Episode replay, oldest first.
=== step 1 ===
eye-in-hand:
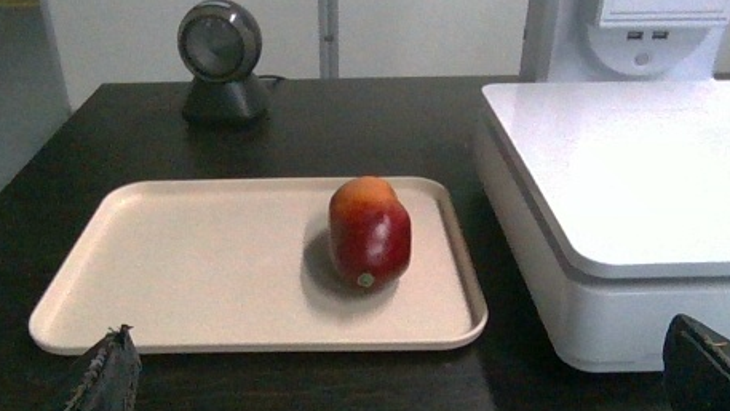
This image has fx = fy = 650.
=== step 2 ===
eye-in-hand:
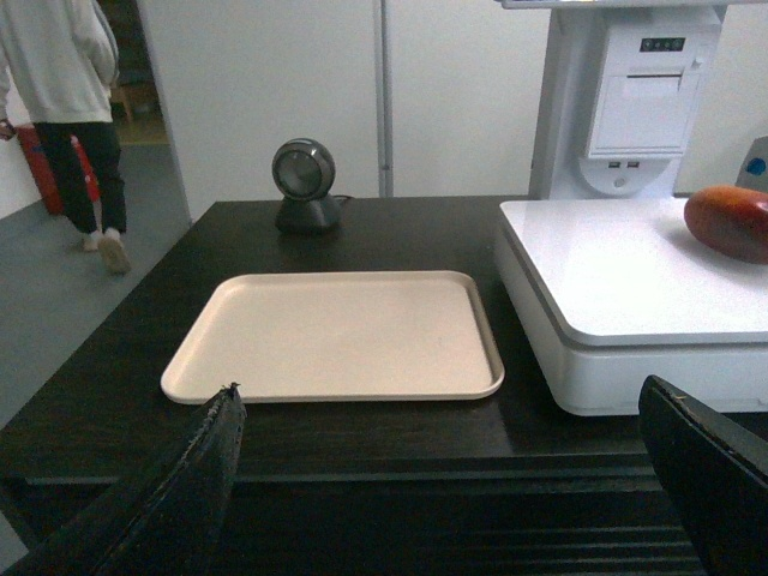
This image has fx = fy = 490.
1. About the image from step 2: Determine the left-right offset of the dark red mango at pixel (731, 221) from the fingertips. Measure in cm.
right 28.3
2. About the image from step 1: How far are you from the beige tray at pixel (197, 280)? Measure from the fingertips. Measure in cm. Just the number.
39.2
